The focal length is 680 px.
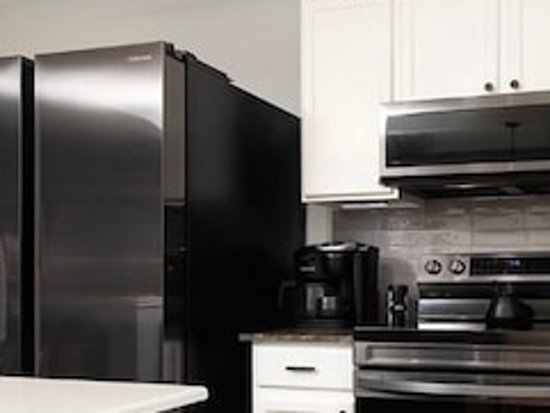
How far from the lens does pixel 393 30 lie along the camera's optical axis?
2547mm

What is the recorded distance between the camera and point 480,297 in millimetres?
2449

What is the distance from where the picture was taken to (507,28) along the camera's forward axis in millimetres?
2326

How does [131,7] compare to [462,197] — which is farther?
[131,7]

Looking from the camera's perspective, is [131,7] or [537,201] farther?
[131,7]

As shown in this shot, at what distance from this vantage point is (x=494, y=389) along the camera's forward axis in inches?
74.3

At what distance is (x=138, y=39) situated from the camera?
369cm

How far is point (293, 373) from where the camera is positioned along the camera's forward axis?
7.64 ft

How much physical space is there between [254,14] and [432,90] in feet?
3.97

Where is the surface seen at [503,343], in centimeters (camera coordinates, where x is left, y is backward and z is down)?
(-67, -189, 40)

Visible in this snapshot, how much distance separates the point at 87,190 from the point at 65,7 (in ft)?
5.77

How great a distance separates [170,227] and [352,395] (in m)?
0.81

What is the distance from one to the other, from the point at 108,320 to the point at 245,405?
23.1 inches

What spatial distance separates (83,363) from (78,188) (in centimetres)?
60

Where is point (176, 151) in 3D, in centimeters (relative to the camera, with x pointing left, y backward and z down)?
(29, -241, -17)

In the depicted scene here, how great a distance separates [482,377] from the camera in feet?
6.28

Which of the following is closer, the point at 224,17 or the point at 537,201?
the point at 537,201

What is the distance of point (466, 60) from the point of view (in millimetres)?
2396

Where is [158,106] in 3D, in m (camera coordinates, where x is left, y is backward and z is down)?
(0.34, -2.39, -0.31)

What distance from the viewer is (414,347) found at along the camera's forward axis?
204 centimetres

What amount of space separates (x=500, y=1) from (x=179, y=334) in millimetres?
1583
